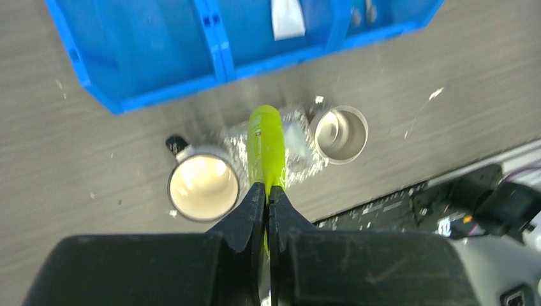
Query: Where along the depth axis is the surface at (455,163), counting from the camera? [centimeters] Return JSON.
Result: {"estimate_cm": 52.8}
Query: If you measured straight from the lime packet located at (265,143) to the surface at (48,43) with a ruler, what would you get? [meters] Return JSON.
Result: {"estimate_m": 0.386}
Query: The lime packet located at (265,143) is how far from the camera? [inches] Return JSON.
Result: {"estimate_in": 6.7}
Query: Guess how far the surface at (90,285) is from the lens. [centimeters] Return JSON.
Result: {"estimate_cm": 3.0}
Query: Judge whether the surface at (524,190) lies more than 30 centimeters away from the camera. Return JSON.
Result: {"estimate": true}
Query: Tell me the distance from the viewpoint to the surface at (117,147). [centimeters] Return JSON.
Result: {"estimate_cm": 41.1}
